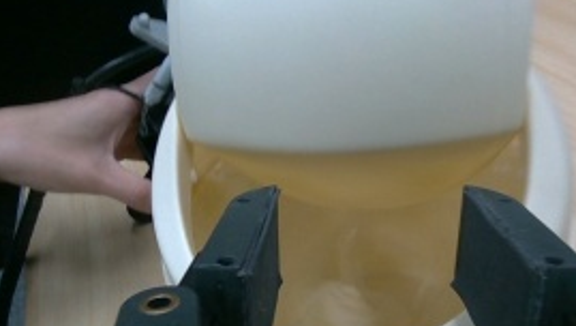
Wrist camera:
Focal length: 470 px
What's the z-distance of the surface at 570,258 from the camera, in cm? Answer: approximately 6.6 cm
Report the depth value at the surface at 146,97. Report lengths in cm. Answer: approximately 28.3 cm
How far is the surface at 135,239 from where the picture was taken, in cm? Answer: approximately 36.2 cm
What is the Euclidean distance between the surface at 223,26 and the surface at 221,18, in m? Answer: approximately 0.002 m
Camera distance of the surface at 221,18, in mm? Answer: approximately 114 mm
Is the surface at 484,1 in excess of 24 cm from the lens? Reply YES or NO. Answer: NO
